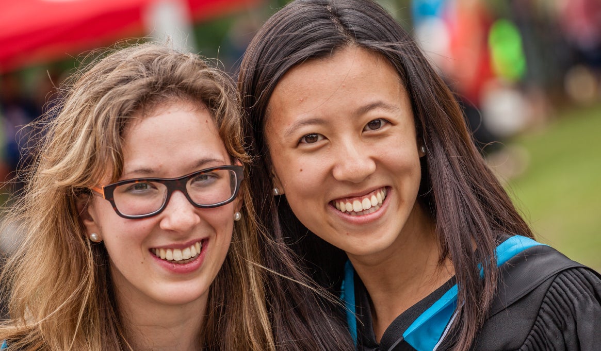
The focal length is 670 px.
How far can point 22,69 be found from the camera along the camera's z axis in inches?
380

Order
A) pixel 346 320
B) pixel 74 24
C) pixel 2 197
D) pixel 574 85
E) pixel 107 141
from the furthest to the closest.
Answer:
1. pixel 574 85
2. pixel 2 197
3. pixel 74 24
4. pixel 346 320
5. pixel 107 141

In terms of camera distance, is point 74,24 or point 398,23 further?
point 74,24

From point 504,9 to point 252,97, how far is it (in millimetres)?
12056

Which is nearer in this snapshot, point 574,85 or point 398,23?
point 398,23

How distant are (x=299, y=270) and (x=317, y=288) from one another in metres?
0.12

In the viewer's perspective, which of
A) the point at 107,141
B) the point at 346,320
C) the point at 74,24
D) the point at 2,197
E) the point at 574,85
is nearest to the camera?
the point at 107,141

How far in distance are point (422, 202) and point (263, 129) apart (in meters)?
0.74

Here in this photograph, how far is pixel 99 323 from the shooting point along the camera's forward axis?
254 centimetres

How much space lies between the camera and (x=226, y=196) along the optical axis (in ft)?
8.06

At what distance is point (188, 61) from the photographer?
2592 millimetres

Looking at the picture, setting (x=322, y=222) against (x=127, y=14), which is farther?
(x=127, y=14)

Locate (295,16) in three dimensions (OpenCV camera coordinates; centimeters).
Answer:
(-2, -62, 260)

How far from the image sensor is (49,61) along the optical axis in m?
8.63

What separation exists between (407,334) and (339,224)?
487 mm

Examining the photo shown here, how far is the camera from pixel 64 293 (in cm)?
254

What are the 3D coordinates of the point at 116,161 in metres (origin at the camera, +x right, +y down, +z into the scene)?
(-0.63, -0.05, 2.29)

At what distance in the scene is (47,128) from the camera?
2758 millimetres

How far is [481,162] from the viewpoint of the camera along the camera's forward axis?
8.97ft

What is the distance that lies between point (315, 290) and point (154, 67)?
1.10 m

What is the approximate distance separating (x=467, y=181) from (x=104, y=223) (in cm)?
140

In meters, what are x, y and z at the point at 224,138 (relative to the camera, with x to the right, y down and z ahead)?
(-0.29, -0.14, 2.51)

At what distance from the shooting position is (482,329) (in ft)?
7.73
